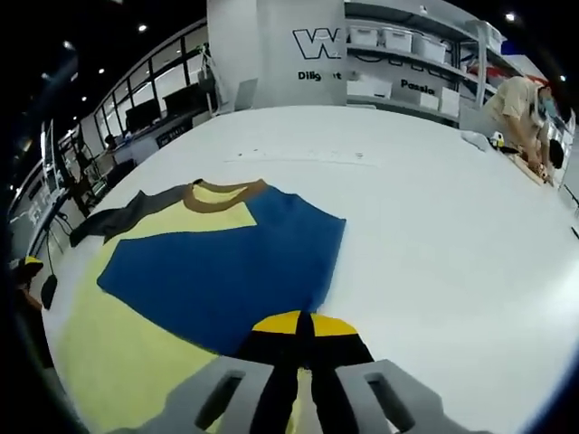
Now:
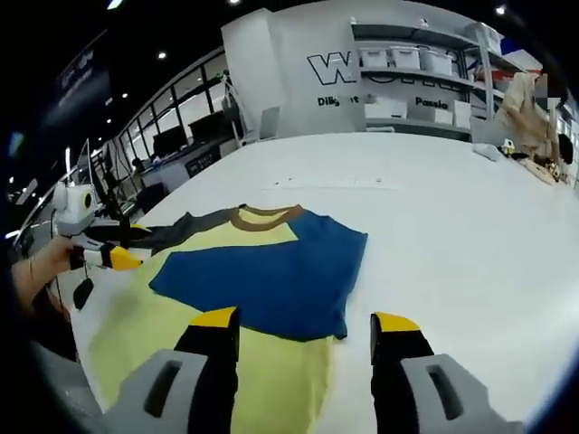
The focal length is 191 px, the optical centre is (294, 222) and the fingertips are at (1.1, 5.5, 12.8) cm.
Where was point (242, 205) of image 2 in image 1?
[198, 181]
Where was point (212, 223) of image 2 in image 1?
[163, 203]
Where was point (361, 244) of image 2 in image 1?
[337, 232]
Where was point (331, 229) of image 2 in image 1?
[299, 210]
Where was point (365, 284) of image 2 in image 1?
[342, 278]
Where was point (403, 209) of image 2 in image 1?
[386, 191]
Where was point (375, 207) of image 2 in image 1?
[355, 187]
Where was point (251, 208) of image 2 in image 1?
[207, 184]
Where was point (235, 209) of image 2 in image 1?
[190, 185]
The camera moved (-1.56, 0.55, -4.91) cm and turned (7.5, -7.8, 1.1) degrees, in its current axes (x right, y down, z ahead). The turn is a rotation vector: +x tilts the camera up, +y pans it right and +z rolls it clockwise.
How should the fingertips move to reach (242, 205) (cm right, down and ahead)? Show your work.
Match in image 1: (198, 181)
Lens distortion: too large to triangulate
Depth by eye: about 35.1 cm
Right of the camera: about -9.8 cm
Down from the camera: about -3.2 cm
Offset = (right, down, depth) - fingertips = (-9.8, -3.2, 35.1) - (1.1, 5.5, 12.8) = (-10.9, -8.7, 22.3) cm
Between the fingers? no
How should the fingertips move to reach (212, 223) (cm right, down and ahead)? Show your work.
Match in image 1: (163, 203)
Lens distortion: too large to triangulate
Depth by eye: about 32.0 cm
Right of the camera: about -14.9 cm
Down from the camera: about 0.2 cm
Offset = (right, down, depth) - fingertips = (-14.9, 0.2, 32.0) - (1.1, 5.5, 12.8) = (-16.0, -5.3, 19.2) cm
Between the fingers? no
